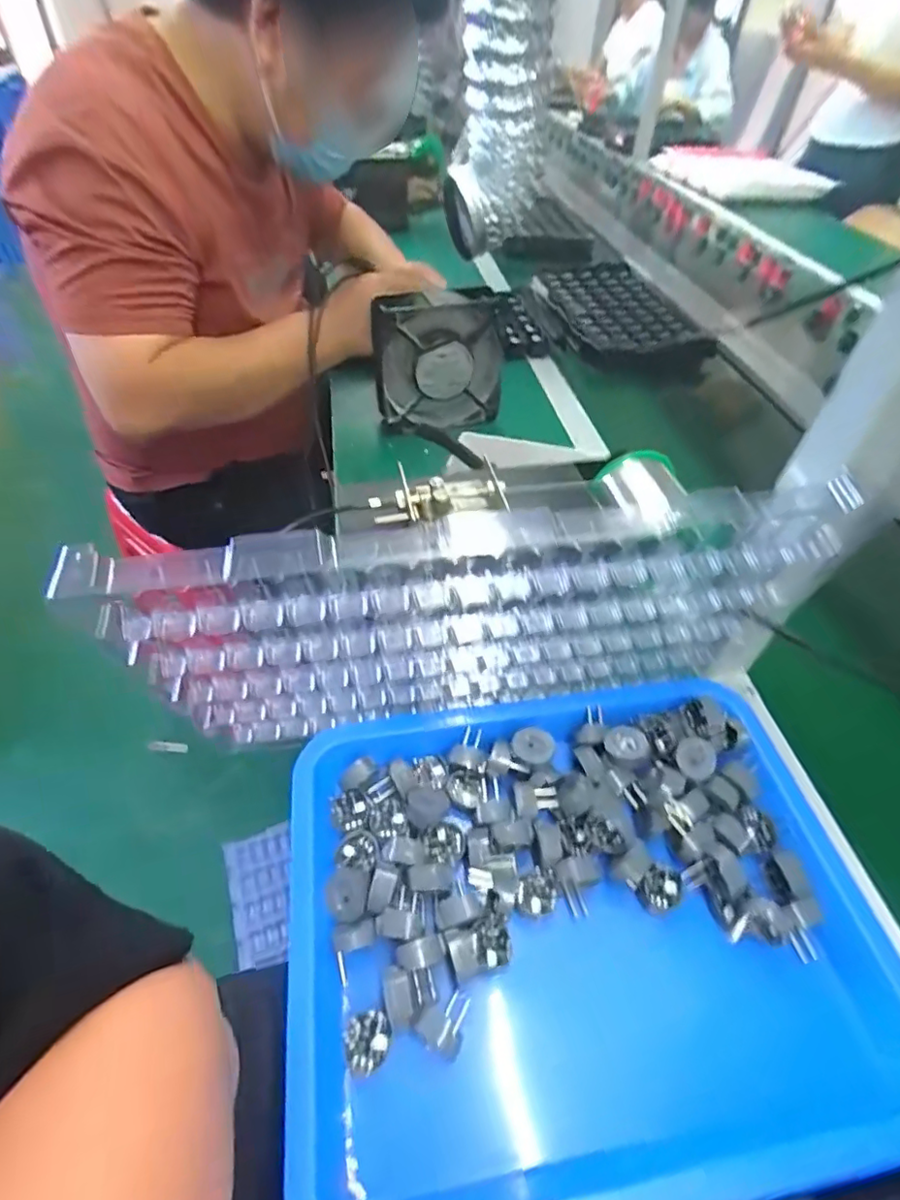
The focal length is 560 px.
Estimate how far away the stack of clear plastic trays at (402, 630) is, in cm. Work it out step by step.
Edge pixels: (65, 616), (845, 545)
Physical size ≈ 46.1 cm
Size in pixels = √((845 - 65)² + (616 - 545)²) = 783 px
Distance from the camera = focal length × physical size / size in pixels = 560 × 46.1 / 783 = 33.0 cm
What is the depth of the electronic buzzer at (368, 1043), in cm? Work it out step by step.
Edge pixels: (367, 1010), (367, 1076)
Physical size ≈ 3.6 cm
Size in pixels = 1076 - 1010 = 66 px
Distance from the camera = focal length × physical size / size in pixels = 560 × 3.6 / 66 = 30.5 cm
